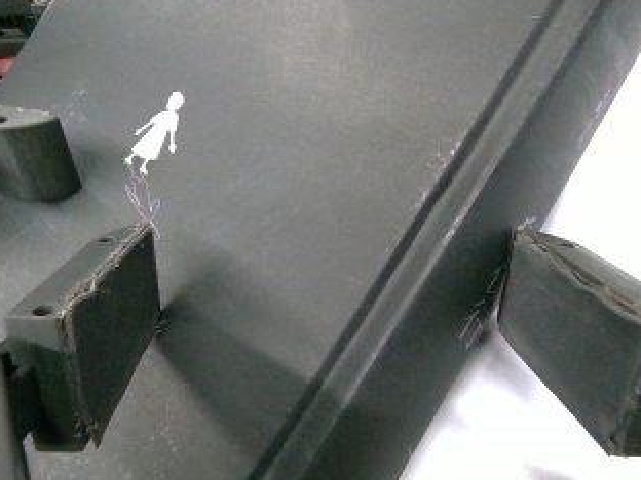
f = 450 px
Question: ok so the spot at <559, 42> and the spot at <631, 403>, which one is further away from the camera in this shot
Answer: spot at <559, 42>

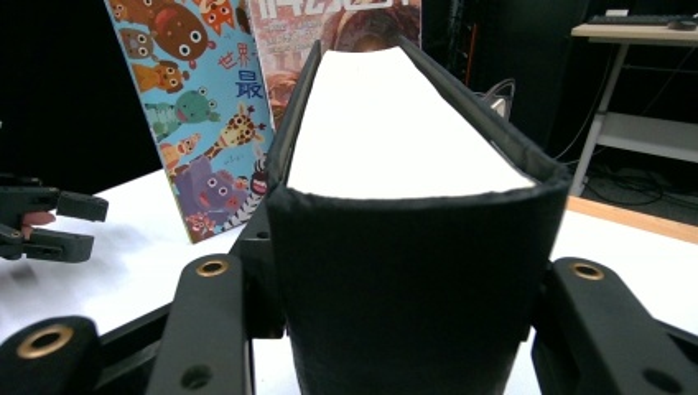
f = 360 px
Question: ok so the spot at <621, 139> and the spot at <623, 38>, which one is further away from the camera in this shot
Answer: spot at <621, 139>

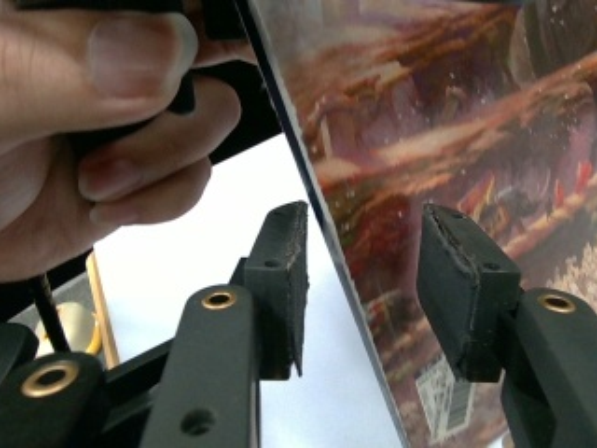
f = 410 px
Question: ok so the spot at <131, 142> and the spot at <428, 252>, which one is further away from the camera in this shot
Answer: spot at <131, 142>

